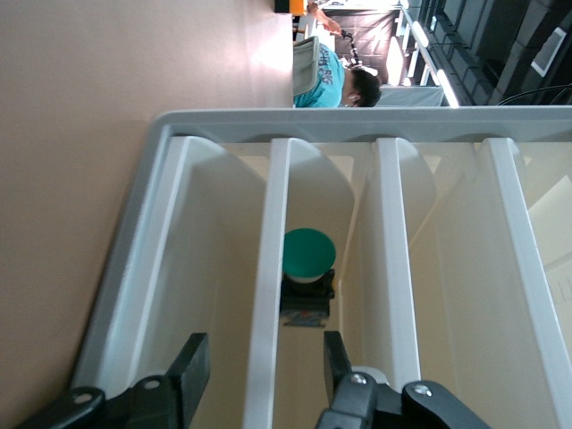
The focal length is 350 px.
Not the pixel distance, the real one: how far is the spot at (477, 343) from the button seen at (309, 269) (mm)? Leave out the unit.
Answer:
114
Not the pixel distance, the real one: how far is the white drawer cabinet seen at (267, 269) from the spot at (91, 195) (mm)? Leave out the unit.
Answer:
93
Not the pixel distance, the real one: how far is the spot at (132, 356) from the spot at (477, 228) (mm)? Leave out the unit.
Answer:
212
Not the pixel distance, the real one: how far is the spot at (64, 22) from the spot at (477, 169) (mm)? Leave out the unit.
Answer:
237
Give the range difference of the button seen at (309, 269) relative to the spot at (64, 22). (Unit: mm) Leave out the unit.
Answer:
60
farther from camera: the white drawer cabinet seen at (267, 269) or the spot at (477, 343)?
Answer:
spot at (477, 343)
Compared with the spot at (306, 122), is the spot at (132, 356) closer to the camera?
Answer:
yes
